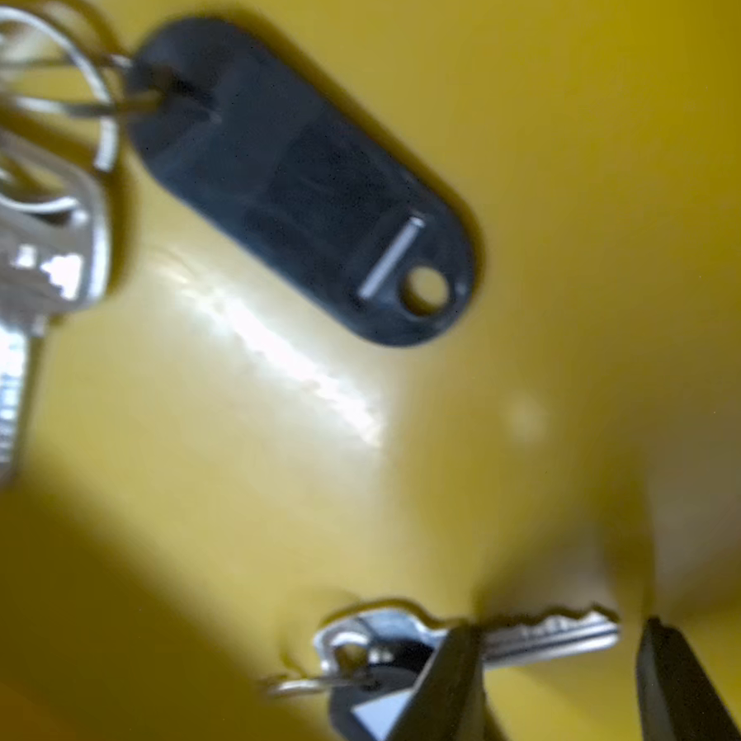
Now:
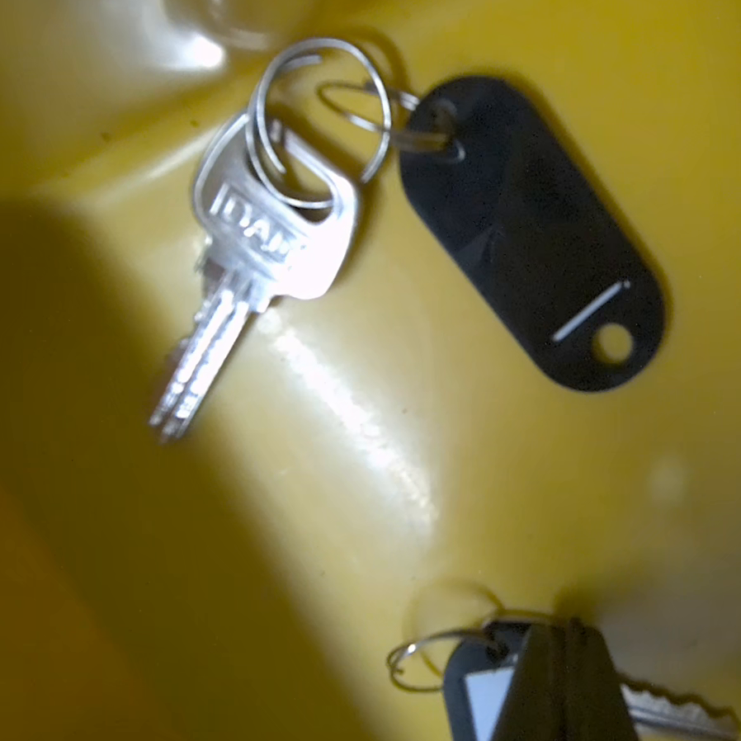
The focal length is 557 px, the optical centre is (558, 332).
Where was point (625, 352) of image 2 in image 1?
[443, 295]
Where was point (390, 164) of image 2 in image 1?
[125, 142]
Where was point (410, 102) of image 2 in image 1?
[123, 65]
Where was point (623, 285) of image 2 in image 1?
[417, 223]
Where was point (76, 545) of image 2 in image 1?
out of view
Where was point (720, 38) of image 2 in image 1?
out of view
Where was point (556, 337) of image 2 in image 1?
[363, 294]
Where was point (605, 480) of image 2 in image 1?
[462, 432]
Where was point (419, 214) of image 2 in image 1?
[171, 191]
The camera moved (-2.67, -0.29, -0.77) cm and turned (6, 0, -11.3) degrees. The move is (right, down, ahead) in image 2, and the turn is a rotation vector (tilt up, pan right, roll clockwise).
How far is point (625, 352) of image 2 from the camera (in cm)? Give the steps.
In image 1: (443, 295)
Lens distortion: small
Without the rotation = (443, 295) rotated by (-6, 0, 11.3) degrees = (447, 331)
Shift in x = 447 - 625 = -178 px
Pixels from centre = 447 - 558 = -111 px
Depth = (focal length * move right - pixels from centre * move ahead) / shift = (557 * (-2.67) - (-111) * (-0.77)) / (-178) = (-1487.19 - 85.47) / (-178) = -1572.66 / (-178) = 8.8 cm
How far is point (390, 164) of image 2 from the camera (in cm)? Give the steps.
In image 1: (125, 142)
Lens distortion: small, but non-square pixels can throw off triangulation
Estimated depth ~ 8.3 cm
